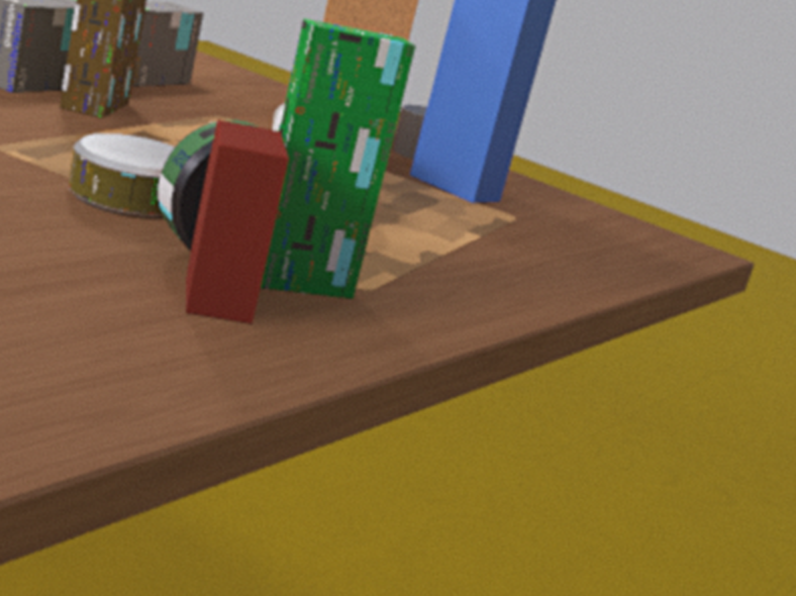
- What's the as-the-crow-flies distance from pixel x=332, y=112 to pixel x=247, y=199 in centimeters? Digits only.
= 8.6
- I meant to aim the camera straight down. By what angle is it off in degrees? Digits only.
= 71
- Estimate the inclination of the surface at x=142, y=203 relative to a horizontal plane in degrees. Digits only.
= 89
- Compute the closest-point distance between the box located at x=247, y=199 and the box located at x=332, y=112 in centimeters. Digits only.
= 0.5
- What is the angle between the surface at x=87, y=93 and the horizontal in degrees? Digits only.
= 90
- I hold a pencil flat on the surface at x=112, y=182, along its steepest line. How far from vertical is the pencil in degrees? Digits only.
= 0
